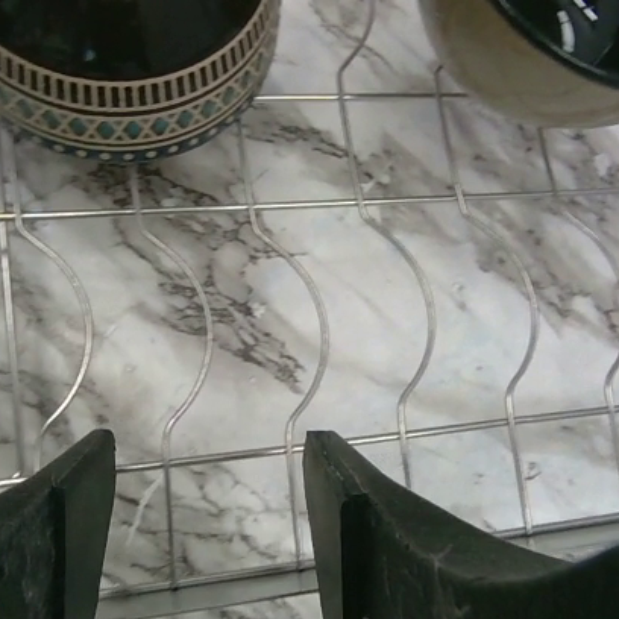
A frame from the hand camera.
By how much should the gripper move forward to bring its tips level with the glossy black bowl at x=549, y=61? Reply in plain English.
8.2 centimetres.
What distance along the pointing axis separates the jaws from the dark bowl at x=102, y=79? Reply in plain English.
8.5 centimetres or so.
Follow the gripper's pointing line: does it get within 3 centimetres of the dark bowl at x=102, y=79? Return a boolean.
False
